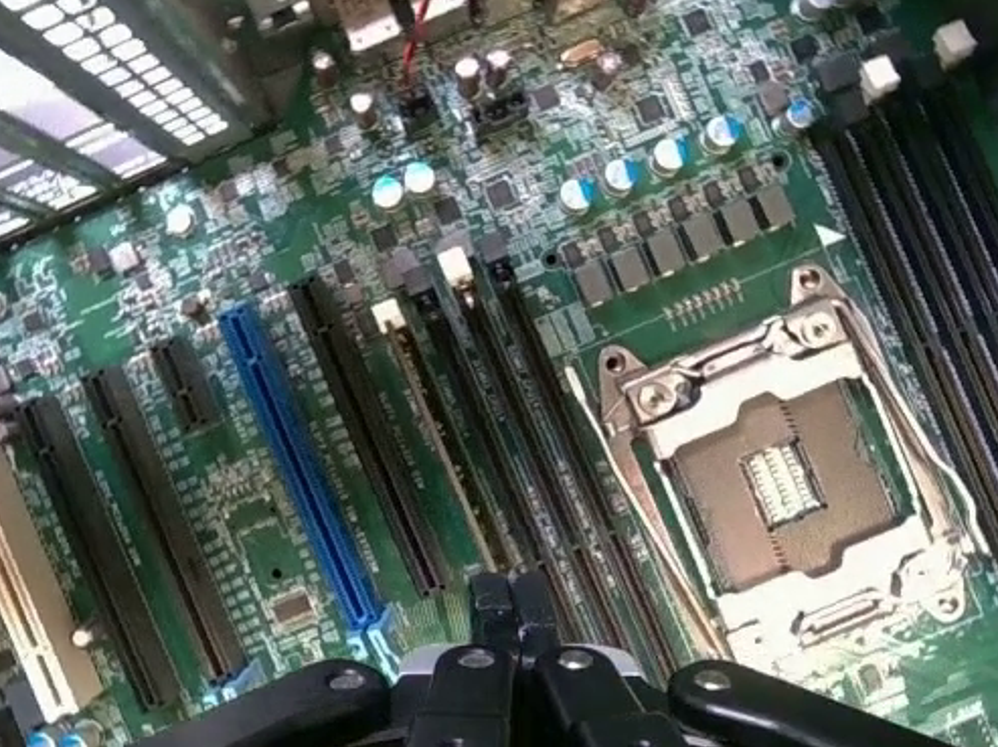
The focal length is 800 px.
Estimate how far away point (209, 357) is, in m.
0.219
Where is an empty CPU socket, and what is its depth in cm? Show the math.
Position in the image: (774, 486)
Edge pixels: (721, 336), (852, 630)
Size in the image = √((852 − 721)² + (630 − 336)²) = 322 px
Real size ≈ 8.5 cm
Depth = focal length × real size ÷ size in the image = 800 × 8.5 ÷ 322 = 21.1 cm
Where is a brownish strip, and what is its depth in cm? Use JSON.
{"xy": [454, 456], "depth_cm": 21.3}
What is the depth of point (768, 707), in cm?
9.7
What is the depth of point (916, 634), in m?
0.210
